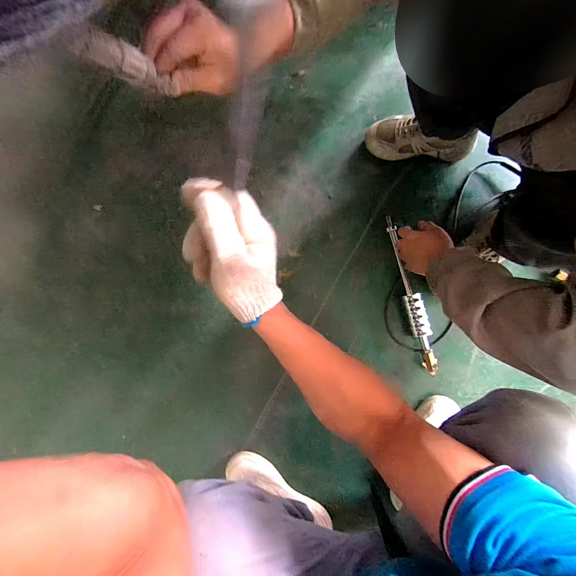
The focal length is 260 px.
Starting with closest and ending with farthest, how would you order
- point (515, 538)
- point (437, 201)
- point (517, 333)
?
point (515, 538) → point (517, 333) → point (437, 201)

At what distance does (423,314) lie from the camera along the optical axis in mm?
596

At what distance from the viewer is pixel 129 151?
79.3cm

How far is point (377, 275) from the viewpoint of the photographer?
65.7 centimetres

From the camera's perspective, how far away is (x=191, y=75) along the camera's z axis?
27.3 cm

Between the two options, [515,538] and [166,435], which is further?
[166,435]

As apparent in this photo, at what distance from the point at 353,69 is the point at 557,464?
909mm

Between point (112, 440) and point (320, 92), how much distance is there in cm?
110.4

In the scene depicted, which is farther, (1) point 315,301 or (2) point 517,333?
(1) point 315,301

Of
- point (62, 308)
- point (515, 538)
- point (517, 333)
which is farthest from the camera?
point (62, 308)

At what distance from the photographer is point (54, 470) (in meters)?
0.166

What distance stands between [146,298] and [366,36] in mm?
960

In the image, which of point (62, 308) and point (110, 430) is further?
point (62, 308)

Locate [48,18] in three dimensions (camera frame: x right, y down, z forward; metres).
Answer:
(-0.116, -0.131, 0.126)

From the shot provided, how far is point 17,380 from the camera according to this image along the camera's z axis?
76.9 centimetres

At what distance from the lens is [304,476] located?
619 mm

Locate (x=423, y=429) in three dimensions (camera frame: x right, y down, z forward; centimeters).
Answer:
(14.1, 14.8, 27.1)

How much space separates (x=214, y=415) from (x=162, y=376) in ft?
0.591

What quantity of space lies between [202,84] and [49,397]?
943 mm

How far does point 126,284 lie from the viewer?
74.6cm

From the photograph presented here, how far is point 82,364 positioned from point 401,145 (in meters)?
1.044

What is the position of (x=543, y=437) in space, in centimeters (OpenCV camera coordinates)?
(22.9, 13.4, 23.2)

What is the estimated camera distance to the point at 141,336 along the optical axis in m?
0.723
